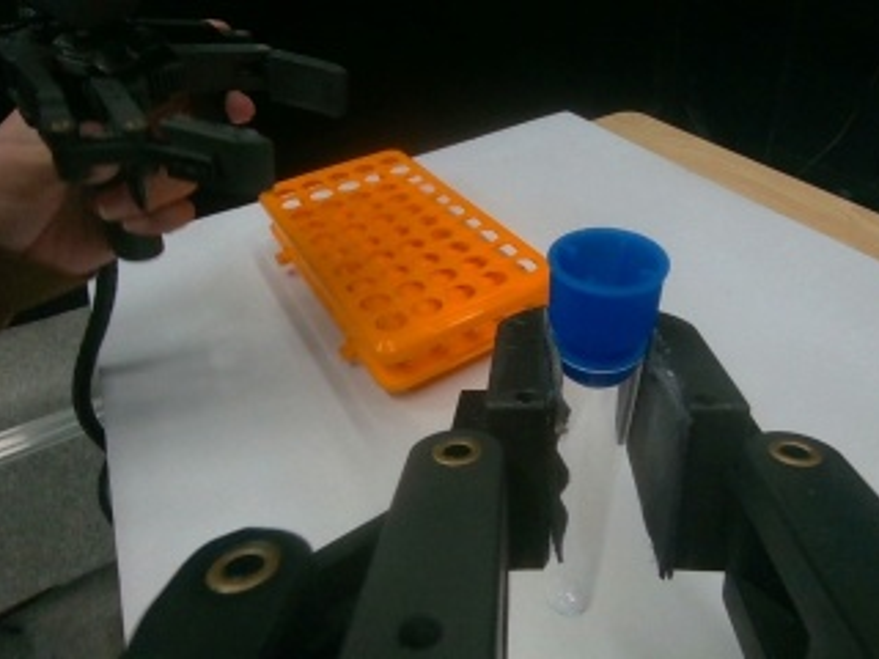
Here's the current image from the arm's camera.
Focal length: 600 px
the blue cap grasp width (m) = 0.015
the blue cap at (x=608, y=262) → the orange rack at (x=418, y=267) length (m) = 0.305
object length the blue cap (m) = 0.022
measured depth of the blue cap (m) = 0.085
